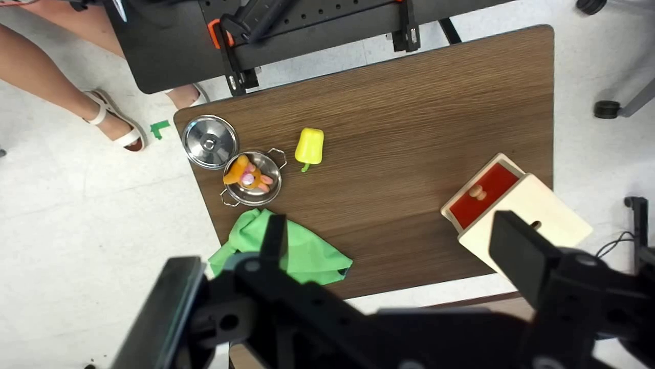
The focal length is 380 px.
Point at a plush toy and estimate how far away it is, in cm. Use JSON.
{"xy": [244, 175], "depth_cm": 63.3}
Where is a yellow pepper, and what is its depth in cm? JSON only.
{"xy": [310, 142], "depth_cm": 59.5}
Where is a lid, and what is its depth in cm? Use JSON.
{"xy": [210, 141], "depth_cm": 65.3}
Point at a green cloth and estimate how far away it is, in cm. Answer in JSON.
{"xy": [312, 262], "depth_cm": 71.1}
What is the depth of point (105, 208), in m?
1.511
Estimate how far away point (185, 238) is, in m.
1.560
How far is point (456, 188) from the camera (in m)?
0.671
